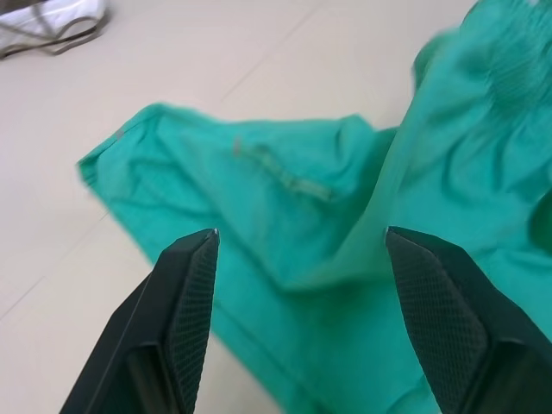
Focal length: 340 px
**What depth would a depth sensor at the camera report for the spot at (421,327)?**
Approximately 8.0 cm

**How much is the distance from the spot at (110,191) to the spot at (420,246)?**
Approximately 22.4 cm

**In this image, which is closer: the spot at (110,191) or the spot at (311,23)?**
The spot at (110,191)

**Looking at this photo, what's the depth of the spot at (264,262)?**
Approximately 19.4 cm

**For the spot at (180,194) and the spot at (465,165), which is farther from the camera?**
The spot at (180,194)

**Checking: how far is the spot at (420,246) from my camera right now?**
Approximately 8.1 cm

